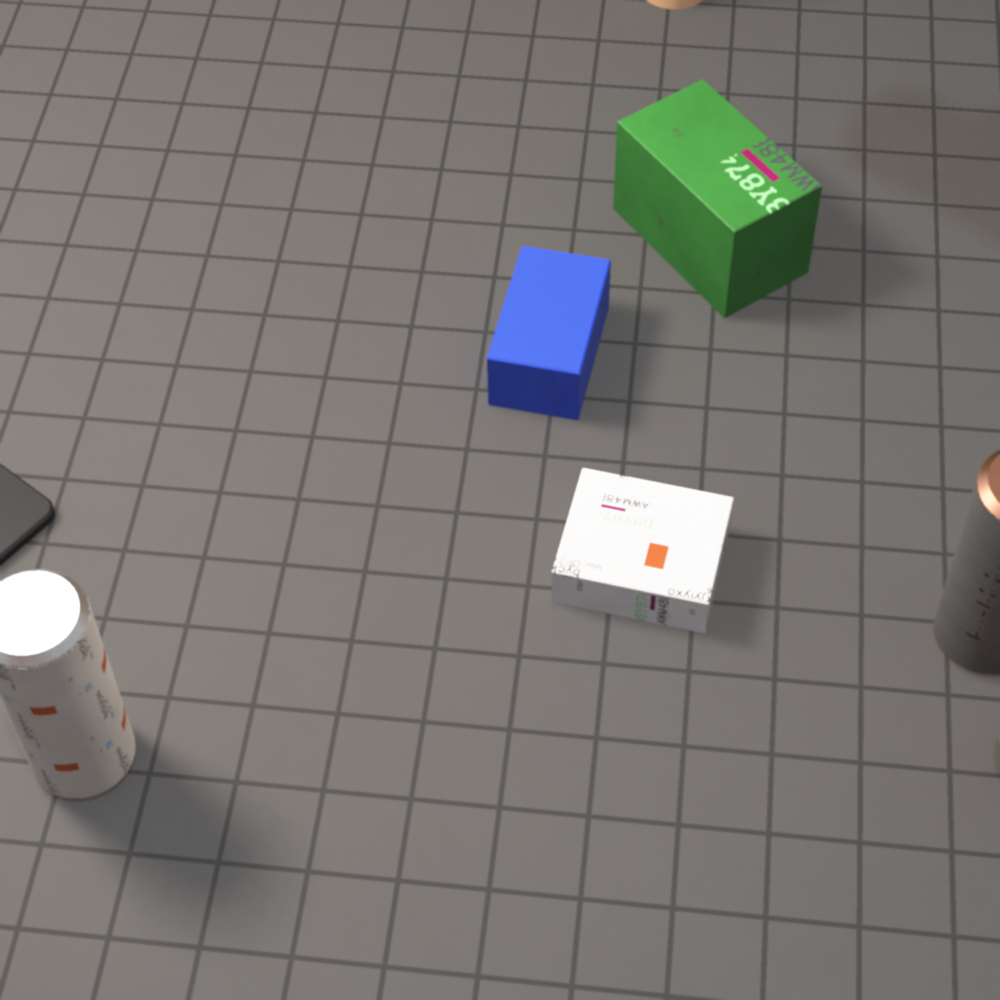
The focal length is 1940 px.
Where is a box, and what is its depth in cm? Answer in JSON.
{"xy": [715, 197], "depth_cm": 111.2}
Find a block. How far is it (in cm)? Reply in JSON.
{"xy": [549, 333], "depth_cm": 109.4}
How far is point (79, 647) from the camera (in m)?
0.878
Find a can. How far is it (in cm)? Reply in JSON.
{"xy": [61, 686], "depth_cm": 88.6}
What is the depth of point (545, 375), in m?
1.085
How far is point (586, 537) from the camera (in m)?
1.027
